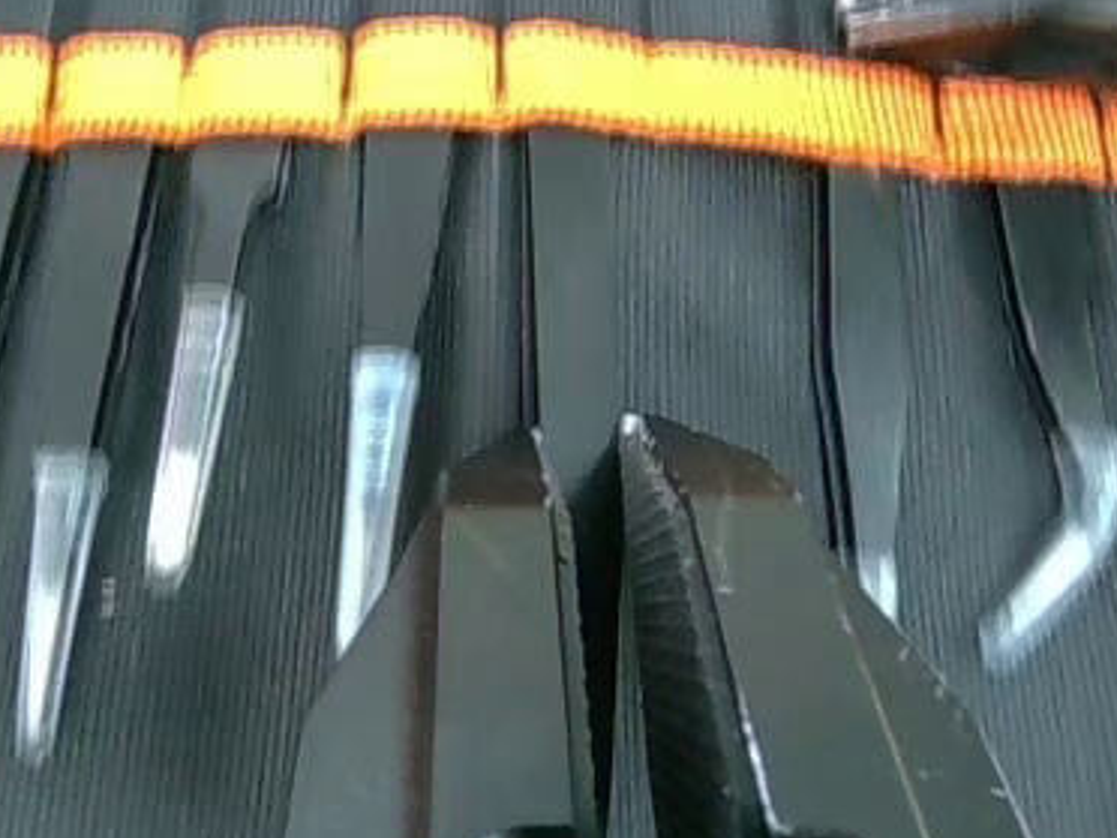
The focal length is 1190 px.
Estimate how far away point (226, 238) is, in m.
0.114
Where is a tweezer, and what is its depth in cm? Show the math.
Position in the image: (235, 181)
Endpoints: (153, 585), (242, 143)
Span in pixels = sqrt((242 - 153)^2 + (585 - 143)^2) = 451 px
Actual span: about 4.2 cm
Depth = focal length * actual span / span in pixels = 1190 * 4.2 / 451 = 11.1 cm
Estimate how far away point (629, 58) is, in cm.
11.8
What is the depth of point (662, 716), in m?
0.078
